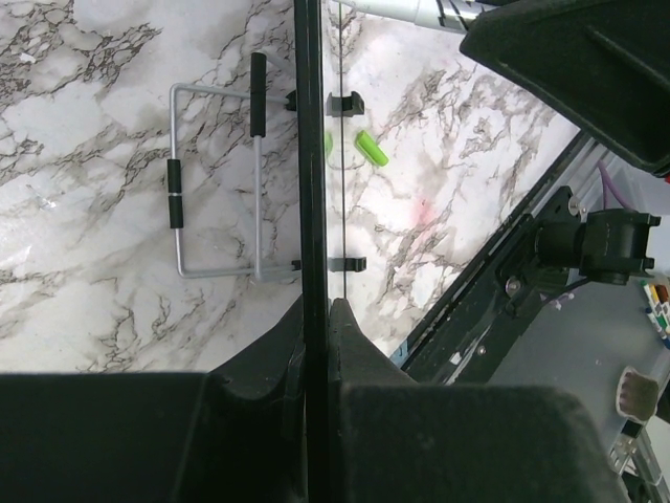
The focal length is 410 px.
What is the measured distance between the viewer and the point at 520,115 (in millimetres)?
550

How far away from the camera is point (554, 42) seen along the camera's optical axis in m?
0.13

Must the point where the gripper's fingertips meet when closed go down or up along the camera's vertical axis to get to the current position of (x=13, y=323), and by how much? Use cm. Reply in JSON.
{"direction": "down", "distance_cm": 2.7}

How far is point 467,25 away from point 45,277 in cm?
30.5

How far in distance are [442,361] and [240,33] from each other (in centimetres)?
41.4

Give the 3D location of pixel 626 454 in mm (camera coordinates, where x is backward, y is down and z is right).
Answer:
(-762, 372, 543)

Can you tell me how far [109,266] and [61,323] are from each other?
5.1 cm

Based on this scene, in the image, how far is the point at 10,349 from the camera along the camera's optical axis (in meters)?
0.28

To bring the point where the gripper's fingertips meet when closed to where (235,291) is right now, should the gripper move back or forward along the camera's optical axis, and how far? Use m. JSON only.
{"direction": "forward", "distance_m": 0.210}

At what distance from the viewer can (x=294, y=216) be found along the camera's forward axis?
1.258 feet

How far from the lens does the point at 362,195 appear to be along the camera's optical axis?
42.3 centimetres

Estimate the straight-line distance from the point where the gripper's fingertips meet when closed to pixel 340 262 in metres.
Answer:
0.25

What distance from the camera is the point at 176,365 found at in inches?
13.27

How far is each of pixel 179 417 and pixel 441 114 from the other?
49.3cm

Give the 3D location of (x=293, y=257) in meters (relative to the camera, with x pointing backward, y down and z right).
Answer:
(-0.385, 0.001, -0.041)

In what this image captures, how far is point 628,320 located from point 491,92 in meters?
0.53

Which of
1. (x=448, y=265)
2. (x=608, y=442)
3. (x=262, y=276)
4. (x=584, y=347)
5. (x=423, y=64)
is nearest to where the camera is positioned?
(x=262, y=276)

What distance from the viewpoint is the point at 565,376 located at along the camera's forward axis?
2.133 feet

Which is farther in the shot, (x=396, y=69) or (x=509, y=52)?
(x=396, y=69)

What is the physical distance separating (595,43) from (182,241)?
0.975 ft

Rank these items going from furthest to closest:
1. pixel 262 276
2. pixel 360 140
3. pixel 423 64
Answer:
pixel 423 64
pixel 360 140
pixel 262 276

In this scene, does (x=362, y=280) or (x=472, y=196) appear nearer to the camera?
(x=362, y=280)

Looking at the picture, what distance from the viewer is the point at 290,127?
0.38 metres

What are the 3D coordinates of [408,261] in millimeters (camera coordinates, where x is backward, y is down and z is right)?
(-463, 6, 80)

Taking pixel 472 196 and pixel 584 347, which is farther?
pixel 584 347

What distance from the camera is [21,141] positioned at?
273 millimetres

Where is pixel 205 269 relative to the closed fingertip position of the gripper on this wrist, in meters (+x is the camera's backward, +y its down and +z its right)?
(-0.196, -0.008, -0.105)
